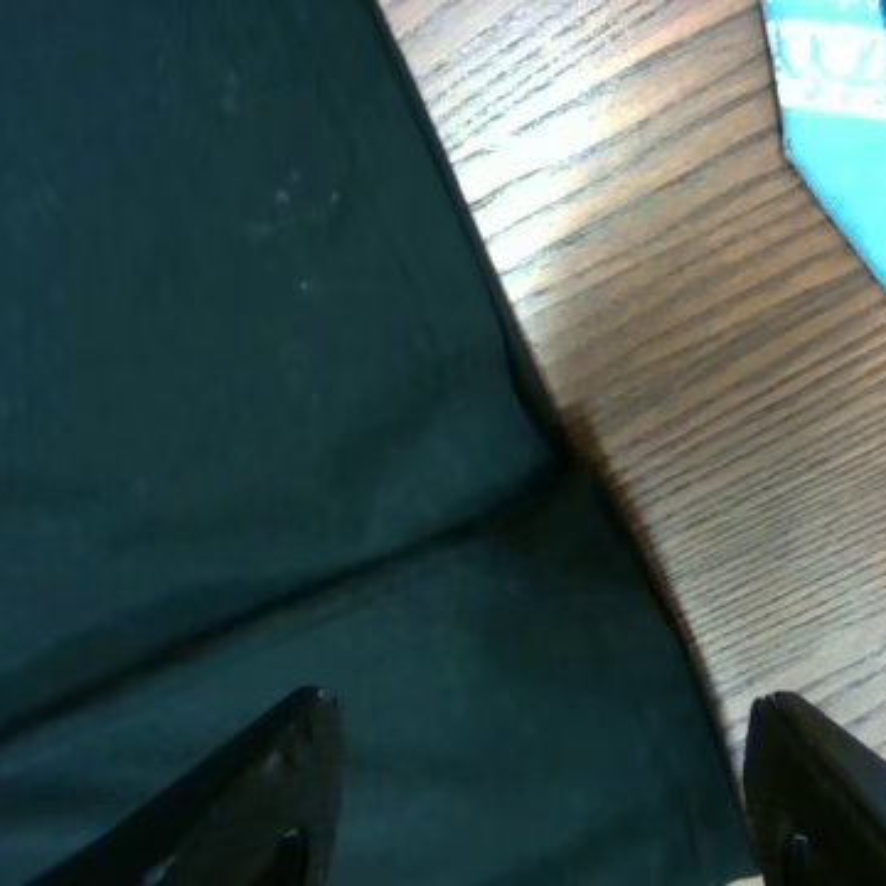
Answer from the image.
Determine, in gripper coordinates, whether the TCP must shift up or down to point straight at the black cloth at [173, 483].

Down.

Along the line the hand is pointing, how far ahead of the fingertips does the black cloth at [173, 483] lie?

12.7 centimeters.

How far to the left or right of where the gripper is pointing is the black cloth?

Left 10.5 centimeters.

